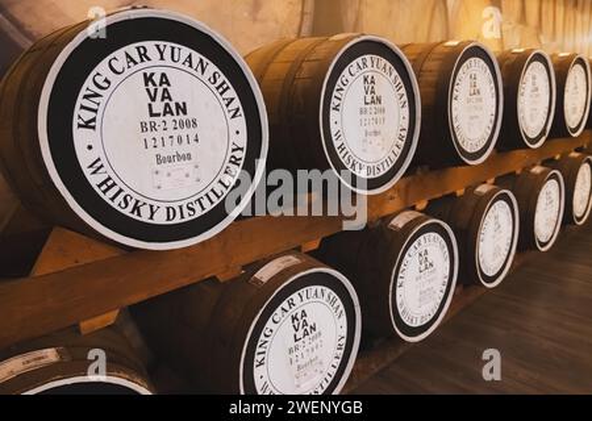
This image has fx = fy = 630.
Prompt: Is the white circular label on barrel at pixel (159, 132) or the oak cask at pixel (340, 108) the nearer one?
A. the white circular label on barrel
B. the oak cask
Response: A

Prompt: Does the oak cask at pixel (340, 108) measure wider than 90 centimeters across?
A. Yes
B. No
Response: B

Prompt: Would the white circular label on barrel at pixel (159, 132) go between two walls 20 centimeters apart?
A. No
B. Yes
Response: A

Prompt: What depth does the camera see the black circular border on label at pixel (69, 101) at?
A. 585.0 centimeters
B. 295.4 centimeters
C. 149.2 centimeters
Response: C

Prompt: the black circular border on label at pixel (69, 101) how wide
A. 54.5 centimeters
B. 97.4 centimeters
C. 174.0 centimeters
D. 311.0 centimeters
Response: A

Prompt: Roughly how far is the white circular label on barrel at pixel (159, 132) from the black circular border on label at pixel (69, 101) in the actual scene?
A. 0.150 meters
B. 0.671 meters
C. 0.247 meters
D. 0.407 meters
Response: C

